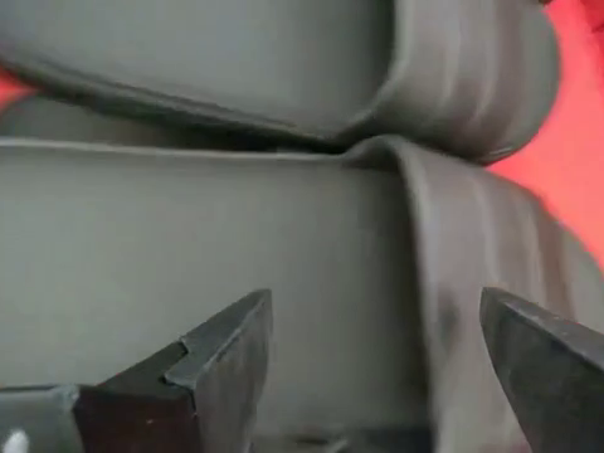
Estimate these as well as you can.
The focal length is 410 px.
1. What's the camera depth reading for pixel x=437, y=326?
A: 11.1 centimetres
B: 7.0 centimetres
A
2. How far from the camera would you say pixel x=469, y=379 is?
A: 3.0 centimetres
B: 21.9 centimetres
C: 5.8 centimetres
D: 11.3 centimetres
D
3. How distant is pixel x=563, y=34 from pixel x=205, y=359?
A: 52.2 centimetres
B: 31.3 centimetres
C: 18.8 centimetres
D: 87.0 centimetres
B
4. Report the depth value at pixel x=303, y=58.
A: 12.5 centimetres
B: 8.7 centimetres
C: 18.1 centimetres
C
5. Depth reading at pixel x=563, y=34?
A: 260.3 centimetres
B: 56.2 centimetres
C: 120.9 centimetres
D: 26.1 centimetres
D
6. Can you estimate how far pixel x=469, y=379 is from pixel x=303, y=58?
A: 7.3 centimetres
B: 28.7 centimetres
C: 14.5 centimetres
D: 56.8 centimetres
C
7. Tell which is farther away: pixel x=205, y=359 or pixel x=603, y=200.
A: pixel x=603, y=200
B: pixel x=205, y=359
A
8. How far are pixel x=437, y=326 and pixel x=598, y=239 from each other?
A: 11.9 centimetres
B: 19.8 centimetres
B
